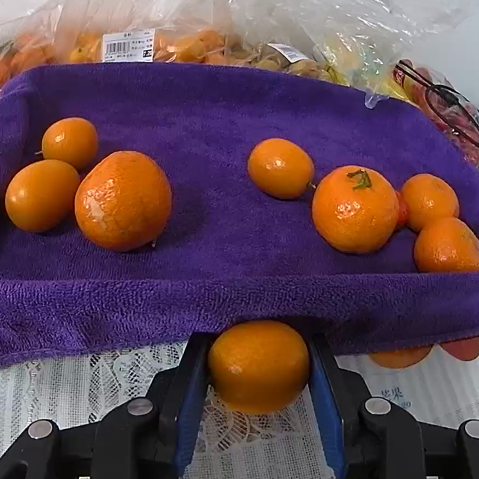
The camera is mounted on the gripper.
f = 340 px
i wonder if the mandarin @ x=258, y=367 is wider than 7 cm
(a) Yes (b) No
=> (b) No
